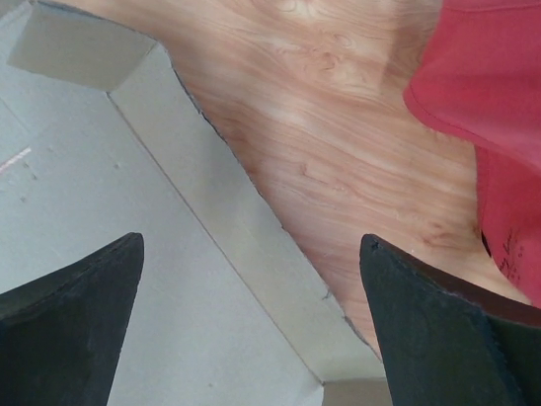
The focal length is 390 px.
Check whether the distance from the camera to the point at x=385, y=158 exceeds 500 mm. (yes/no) No.
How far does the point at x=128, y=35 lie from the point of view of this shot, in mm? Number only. 191
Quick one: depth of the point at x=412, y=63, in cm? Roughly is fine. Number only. 28
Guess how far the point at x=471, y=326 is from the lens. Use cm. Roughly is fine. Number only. 8
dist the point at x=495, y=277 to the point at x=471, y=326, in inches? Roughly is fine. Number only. 13
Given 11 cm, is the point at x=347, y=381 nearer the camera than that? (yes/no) No.
